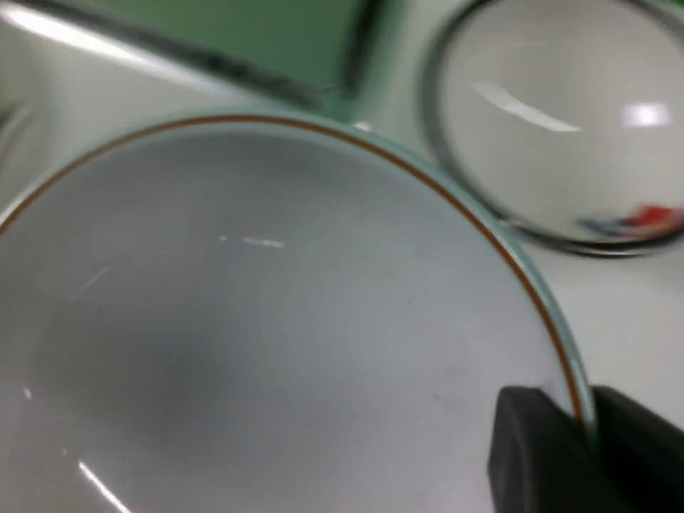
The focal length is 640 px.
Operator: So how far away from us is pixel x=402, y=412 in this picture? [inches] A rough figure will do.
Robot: It's 6in away.
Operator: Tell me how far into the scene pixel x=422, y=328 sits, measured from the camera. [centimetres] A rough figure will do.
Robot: Around 15cm.
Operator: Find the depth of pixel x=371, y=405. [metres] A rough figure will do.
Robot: Roughly 0.16m from the viewpoint.
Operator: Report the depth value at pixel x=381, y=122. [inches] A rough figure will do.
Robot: Close to 12in.
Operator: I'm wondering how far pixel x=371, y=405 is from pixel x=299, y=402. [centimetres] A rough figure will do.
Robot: Roughly 2cm in a straight line.
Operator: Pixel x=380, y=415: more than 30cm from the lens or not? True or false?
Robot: False.
